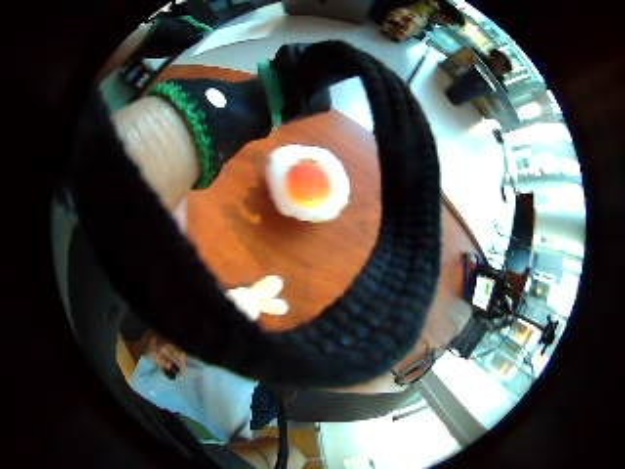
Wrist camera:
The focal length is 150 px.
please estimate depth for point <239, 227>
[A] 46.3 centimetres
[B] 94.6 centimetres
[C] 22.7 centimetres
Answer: [C] 22.7 centimetres
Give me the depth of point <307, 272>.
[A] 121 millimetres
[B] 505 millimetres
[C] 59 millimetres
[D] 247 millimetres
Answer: [D] 247 millimetres
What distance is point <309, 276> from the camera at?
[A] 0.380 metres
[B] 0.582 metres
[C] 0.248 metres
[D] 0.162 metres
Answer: [C] 0.248 metres
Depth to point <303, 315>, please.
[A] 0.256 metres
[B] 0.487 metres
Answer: [A] 0.256 metres
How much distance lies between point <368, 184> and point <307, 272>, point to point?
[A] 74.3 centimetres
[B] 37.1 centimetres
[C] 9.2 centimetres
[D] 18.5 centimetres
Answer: [D] 18.5 centimetres
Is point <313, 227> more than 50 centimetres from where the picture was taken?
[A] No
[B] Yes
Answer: [A] No
